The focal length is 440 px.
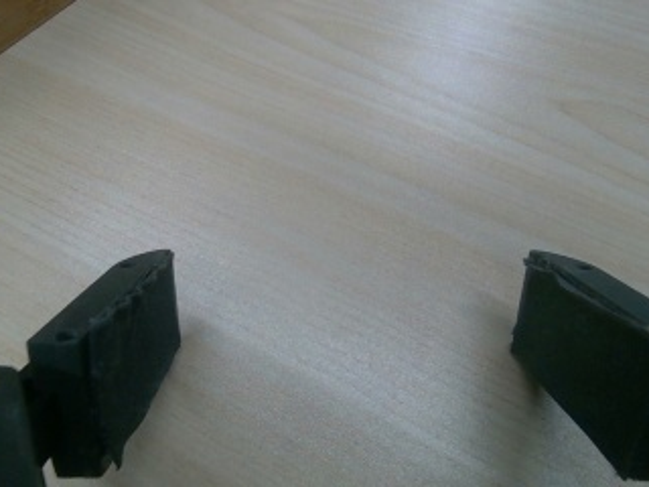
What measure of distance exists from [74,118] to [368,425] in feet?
0.414

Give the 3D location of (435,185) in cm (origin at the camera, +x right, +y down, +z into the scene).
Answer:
(3.2, -1.7, 13.0)

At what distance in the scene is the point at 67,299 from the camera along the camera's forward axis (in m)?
0.108

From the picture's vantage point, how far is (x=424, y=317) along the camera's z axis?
11.1 centimetres

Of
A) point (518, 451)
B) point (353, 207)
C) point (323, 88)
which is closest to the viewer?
point (518, 451)

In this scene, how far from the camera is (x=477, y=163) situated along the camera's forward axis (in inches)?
5.32

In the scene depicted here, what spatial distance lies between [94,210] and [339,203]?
0.069 meters

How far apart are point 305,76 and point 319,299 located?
0.081 meters

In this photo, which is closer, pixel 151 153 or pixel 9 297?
pixel 9 297

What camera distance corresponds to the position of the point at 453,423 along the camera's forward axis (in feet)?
0.327

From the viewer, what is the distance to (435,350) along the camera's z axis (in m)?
0.107

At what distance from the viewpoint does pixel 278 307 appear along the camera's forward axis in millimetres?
110

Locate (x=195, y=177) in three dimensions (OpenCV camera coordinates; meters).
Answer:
(-0.038, -0.019, 0.128)

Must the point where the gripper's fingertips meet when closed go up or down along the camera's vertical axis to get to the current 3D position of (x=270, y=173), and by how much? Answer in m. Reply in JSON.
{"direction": "up", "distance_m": 0.027}

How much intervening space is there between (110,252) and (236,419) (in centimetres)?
5.5

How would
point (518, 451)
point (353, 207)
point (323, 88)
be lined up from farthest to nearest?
point (323, 88) > point (353, 207) > point (518, 451)

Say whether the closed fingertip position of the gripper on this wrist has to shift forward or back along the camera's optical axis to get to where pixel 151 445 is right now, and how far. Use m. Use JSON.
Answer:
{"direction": "back", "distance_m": 0.019}

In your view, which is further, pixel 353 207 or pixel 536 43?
pixel 536 43

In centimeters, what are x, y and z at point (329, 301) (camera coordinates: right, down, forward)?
(0.1, 1.5, 11.2)

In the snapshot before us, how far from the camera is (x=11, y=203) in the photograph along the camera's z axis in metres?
0.120

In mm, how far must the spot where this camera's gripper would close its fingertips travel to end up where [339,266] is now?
4

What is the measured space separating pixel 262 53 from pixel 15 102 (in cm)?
8.3

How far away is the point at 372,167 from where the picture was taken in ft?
0.435

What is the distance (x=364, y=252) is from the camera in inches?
4.68

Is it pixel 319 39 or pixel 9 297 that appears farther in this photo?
pixel 319 39

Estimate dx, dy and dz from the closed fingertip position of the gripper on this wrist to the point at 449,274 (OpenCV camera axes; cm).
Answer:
(2.9, 0.2, 0.4)

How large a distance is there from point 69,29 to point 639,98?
20.1cm
